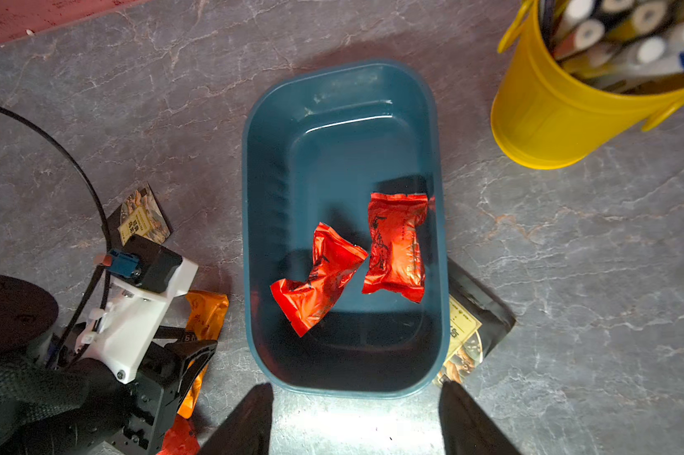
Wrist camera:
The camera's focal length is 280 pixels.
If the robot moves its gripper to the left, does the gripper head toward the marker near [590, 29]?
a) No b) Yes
a
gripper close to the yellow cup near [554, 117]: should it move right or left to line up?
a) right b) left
a
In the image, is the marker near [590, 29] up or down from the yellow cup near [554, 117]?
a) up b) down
a
